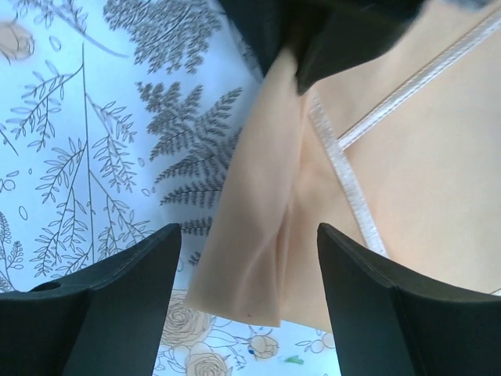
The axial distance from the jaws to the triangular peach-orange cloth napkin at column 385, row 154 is 0.050 m.
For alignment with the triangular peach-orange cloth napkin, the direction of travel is right.
